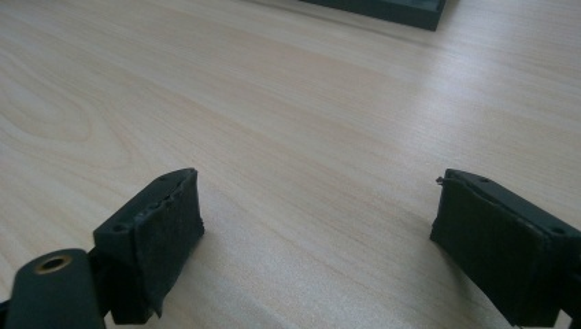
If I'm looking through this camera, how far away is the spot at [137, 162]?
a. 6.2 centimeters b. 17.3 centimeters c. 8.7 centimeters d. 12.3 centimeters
d. 12.3 centimeters
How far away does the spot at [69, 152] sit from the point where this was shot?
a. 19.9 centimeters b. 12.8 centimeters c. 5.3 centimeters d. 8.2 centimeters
b. 12.8 centimeters
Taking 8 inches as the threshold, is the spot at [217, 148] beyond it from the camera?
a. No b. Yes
a. No
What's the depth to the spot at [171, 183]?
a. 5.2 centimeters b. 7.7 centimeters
b. 7.7 centimeters
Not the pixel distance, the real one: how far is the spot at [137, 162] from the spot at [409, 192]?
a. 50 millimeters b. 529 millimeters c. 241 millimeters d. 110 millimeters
d. 110 millimeters
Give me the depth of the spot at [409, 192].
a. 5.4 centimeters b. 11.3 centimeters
b. 11.3 centimeters
